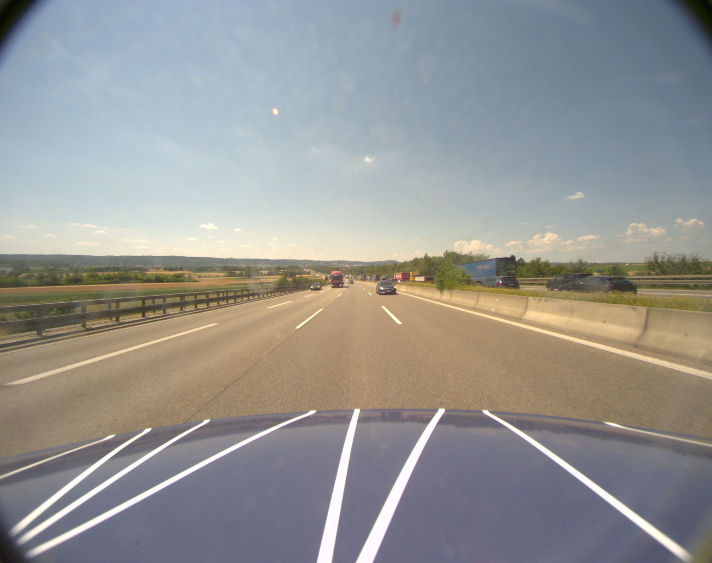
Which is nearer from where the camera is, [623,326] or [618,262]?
[623,326]

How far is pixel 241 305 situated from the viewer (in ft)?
67.5

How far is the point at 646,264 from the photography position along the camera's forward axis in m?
25.3

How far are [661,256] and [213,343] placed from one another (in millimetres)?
38189

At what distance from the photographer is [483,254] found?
2739 inches

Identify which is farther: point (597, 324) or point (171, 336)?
point (171, 336)

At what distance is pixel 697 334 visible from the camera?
13.8ft

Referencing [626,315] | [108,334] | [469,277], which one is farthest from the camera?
[469,277]

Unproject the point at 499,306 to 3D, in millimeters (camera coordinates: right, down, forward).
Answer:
(5756, 907, 10128)

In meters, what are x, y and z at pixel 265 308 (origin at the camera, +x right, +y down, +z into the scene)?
(-6.35, 1.65, 17.26)

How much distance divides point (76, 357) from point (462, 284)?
652 inches

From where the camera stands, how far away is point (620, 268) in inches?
1106

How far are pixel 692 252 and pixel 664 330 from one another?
98.5ft

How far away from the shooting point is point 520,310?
8809 mm

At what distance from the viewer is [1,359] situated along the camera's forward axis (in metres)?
6.54

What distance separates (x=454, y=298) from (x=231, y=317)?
41.6ft

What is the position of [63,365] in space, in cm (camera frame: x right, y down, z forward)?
(-679, 187, 577)

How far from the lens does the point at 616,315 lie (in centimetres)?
558

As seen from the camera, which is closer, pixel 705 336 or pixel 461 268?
pixel 705 336

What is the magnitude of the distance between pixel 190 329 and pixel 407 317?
8920 millimetres

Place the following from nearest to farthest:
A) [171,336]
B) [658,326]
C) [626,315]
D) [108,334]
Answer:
[658,326], [626,315], [171,336], [108,334]

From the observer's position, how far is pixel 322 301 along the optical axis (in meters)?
21.0

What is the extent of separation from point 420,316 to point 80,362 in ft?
35.5
